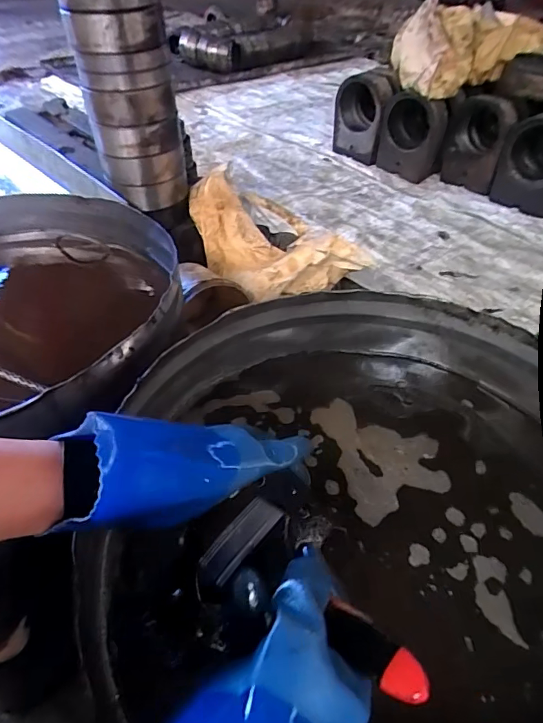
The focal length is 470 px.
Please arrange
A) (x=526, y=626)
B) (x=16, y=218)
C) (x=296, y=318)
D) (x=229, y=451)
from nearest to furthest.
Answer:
(x=229, y=451) < (x=526, y=626) < (x=296, y=318) < (x=16, y=218)

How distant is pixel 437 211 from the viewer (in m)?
1.337

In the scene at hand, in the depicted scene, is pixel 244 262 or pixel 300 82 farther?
pixel 300 82

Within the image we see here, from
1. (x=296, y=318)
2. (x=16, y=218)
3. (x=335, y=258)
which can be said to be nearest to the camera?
(x=296, y=318)

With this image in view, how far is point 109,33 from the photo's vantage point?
792 mm

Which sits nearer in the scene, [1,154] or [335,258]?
[335,258]

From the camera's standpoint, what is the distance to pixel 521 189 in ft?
4.356

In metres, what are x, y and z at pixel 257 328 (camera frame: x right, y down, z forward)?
(-0.018, -0.042, 0.588)

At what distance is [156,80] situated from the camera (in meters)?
0.839

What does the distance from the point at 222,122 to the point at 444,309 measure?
1406 mm

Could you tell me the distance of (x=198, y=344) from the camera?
546 millimetres

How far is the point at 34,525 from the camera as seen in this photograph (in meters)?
0.293

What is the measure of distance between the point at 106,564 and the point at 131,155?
78.0cm

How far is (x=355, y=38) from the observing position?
93.59 inches

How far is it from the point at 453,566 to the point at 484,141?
51.74 inches

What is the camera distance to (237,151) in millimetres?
1537

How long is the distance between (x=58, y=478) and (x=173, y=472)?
0.071m

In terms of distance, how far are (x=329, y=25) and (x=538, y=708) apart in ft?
9.030

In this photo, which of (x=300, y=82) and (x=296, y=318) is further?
(x=300, y=82)

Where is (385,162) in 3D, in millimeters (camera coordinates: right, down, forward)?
(352, -616, 1462)

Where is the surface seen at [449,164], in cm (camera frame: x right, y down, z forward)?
(52.2, -57.7, 138.8)

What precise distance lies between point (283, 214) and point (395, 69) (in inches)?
22.79

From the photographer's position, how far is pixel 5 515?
0.280 meters
